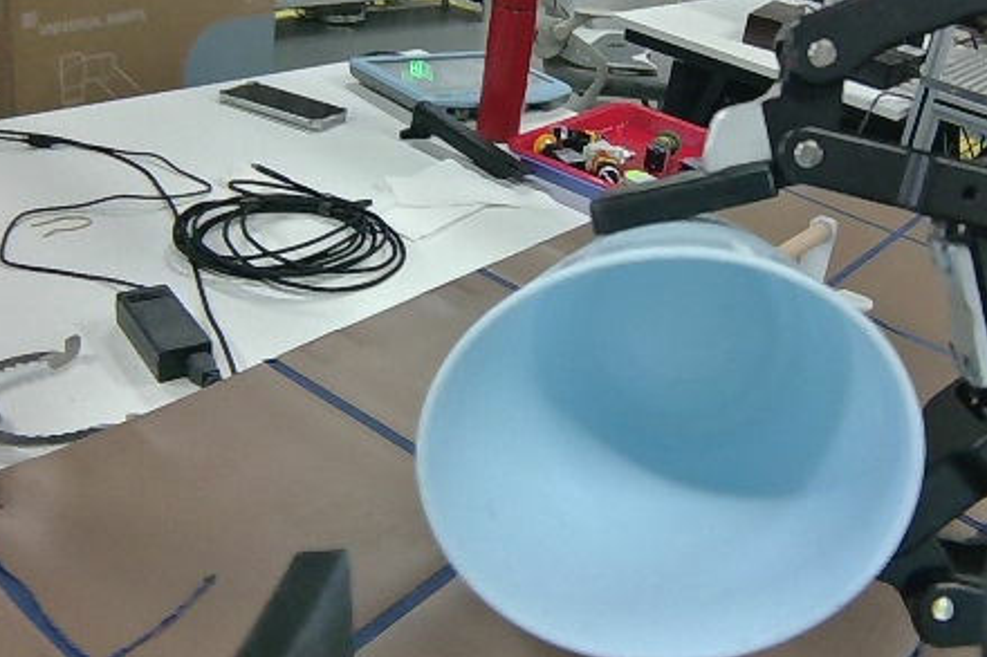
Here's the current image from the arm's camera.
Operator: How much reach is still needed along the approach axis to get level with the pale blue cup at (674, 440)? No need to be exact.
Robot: 9 cm
